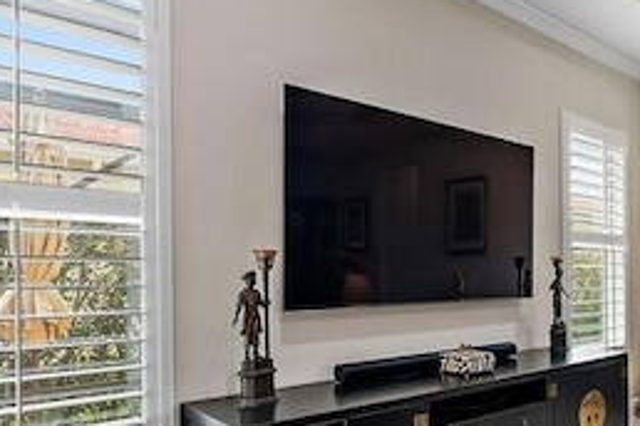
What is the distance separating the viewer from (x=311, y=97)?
2.96 metres

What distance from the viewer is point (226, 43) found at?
2.90 metres

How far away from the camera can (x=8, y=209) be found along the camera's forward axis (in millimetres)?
2415

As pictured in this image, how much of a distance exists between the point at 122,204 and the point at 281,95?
2.82ft

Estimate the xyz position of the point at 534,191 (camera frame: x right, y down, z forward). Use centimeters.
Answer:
(151, -15, 402)

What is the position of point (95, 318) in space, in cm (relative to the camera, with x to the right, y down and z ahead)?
(-77, 41, 250)

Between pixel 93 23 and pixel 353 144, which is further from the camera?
pixel 353 144

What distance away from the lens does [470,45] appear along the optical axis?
12.4ft

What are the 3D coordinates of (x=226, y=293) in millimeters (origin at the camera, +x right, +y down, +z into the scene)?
(-351, 362, 2785)

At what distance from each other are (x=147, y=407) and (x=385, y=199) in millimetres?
1419

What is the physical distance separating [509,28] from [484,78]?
0.46 metres

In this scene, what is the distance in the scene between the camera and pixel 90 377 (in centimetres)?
249

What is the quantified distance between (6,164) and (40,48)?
1.39ft

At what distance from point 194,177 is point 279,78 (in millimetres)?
631

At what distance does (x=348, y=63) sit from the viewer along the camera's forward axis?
3.25 metres

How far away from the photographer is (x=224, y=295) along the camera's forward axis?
278cm

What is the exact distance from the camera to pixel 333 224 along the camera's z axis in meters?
2.99

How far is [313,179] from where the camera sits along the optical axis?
2.95 m

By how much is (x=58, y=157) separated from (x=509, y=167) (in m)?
2.44
